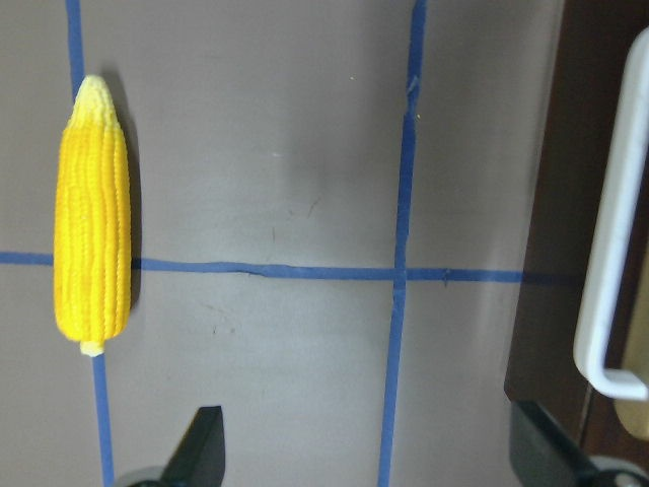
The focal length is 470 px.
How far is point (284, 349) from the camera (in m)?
0.39
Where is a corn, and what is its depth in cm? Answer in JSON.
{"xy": [93, 200], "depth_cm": 31.6}
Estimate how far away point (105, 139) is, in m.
0.31
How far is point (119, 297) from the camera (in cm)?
34.7
